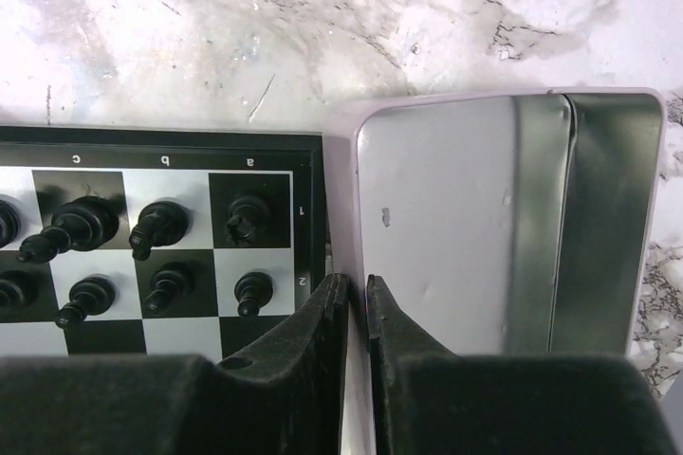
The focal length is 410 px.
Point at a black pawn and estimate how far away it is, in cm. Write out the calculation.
Pixel: (93, 289)
Opposite edges: (75, 284), (89, 314)
Size in the image = √((89 - 75)² + (314 - 284)²) = 33 px
Physical size ≈ 1.3 cm
Depth = focal length · physical size / size in the image = 410 · 1.3 / 33 = 16.2 cm
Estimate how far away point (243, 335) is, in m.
0.184
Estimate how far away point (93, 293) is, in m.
0.163
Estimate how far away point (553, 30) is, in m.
0.179
